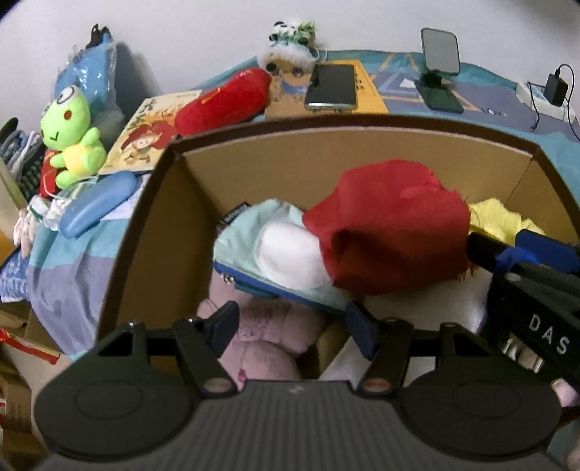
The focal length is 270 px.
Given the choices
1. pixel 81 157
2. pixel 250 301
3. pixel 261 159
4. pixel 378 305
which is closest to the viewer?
pixel 378 305

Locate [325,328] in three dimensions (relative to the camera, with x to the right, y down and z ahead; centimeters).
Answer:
(1.9, 6.3, 18.7)

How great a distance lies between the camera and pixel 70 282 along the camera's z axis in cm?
26.5

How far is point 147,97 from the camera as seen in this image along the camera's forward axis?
1.692 ft

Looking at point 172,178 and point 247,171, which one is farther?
point 247,171

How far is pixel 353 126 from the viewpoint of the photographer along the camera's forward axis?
18.6 cm

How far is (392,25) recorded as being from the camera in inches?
14.70

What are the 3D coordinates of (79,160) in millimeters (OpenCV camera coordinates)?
(-386, -142, 342)

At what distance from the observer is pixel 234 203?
244mm

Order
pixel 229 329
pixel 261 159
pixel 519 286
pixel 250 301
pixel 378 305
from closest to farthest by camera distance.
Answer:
1. pixel 519 286
2. pixel 229 329
3. pixel 378 305
4. pixel 250 301
5. pixel 261 159

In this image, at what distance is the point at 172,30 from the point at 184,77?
125mm

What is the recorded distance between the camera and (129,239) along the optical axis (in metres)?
0.14

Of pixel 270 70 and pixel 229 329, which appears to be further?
pixel 270 70

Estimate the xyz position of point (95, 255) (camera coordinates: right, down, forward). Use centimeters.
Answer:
(-27.4, 1.9, 28.7)

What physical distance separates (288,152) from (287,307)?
115mm

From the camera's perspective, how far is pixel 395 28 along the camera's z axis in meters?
0.38

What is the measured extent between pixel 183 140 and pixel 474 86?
0.57 m

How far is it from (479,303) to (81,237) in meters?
0.48

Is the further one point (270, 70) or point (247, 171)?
point (270, 70)

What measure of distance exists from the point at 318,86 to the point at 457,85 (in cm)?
29.7

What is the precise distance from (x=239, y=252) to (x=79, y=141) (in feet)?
1.38

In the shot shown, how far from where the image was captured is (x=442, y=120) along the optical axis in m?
0.17

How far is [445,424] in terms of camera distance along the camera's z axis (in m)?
0.04
